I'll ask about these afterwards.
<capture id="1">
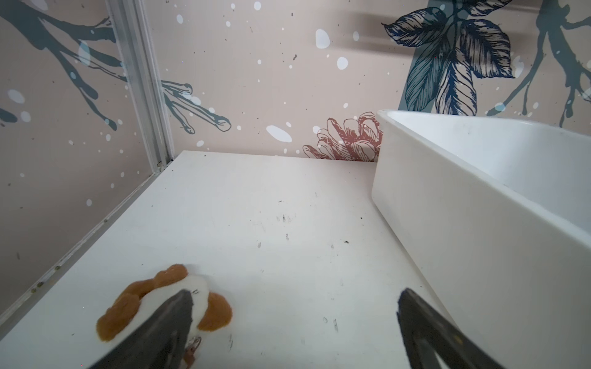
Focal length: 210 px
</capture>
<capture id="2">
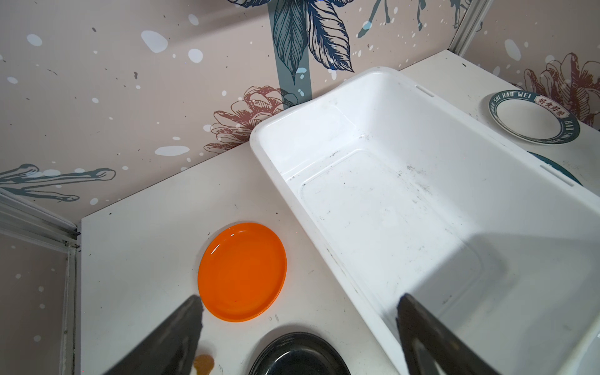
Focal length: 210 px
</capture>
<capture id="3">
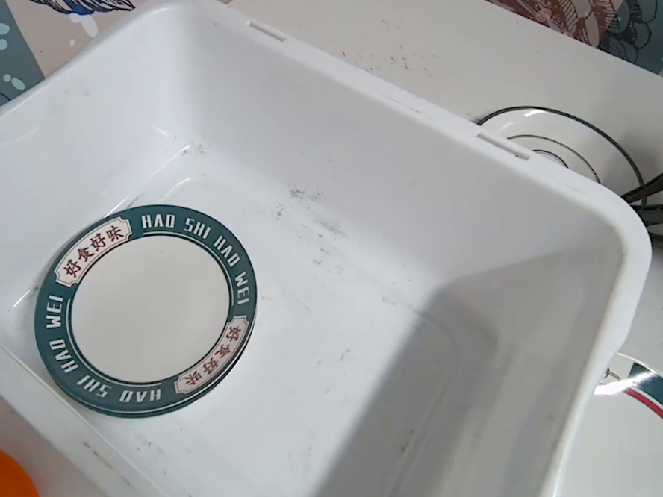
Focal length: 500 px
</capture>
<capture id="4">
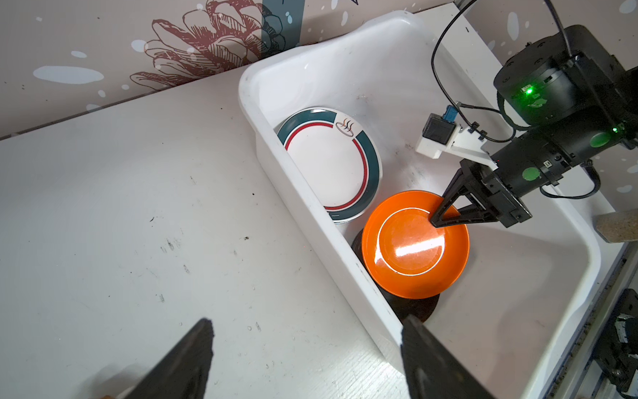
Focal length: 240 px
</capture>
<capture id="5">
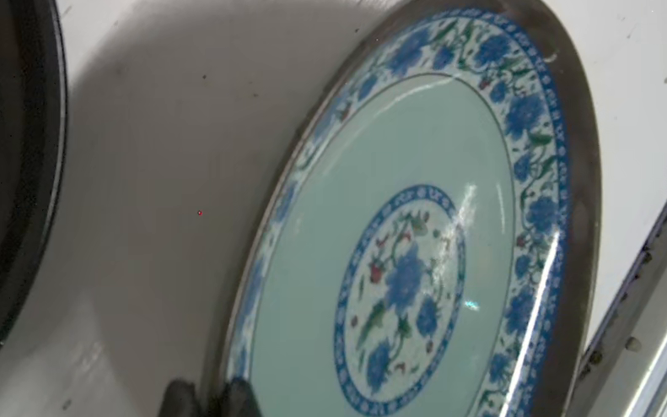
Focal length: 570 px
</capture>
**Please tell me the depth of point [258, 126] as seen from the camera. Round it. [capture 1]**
49cm.

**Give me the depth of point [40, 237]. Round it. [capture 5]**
10cm.

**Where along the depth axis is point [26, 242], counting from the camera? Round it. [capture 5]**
10cm.

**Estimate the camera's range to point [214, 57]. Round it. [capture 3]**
44cm.

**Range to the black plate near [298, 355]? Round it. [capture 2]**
30cm.

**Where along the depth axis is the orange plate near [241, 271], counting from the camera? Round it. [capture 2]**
37cm.

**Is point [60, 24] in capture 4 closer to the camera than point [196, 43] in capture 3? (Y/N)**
Y.

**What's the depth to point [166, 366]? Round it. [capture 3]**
40cm.

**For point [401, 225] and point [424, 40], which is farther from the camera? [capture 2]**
Point [424, 40].

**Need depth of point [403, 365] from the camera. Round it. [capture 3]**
43cm.

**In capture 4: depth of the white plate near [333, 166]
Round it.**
40cm.

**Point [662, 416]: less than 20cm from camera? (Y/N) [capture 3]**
N.

